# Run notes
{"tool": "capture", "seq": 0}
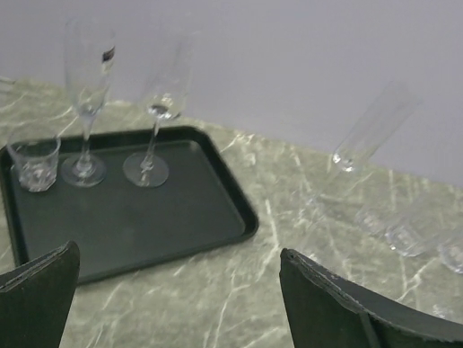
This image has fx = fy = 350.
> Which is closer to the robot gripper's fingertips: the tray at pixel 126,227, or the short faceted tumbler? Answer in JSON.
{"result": "tray"}
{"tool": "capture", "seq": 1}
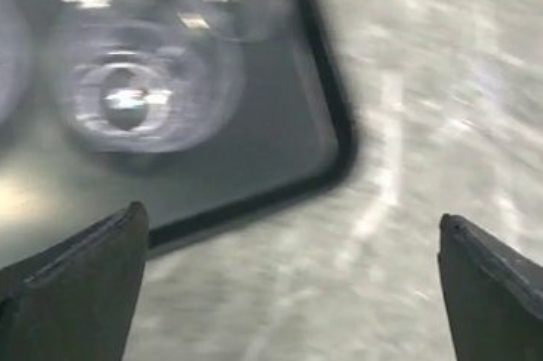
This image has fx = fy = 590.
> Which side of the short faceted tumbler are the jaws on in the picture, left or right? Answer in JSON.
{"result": "right"}
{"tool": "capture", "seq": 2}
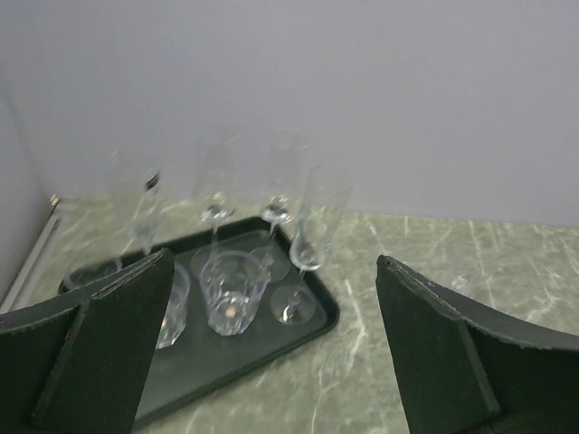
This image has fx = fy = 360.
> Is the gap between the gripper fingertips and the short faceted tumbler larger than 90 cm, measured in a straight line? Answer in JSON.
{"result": false}
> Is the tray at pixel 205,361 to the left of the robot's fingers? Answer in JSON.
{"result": true}
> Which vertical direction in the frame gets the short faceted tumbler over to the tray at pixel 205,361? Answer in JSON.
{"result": "down"}
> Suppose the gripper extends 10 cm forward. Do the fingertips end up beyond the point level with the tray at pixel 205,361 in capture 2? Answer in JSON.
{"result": true}
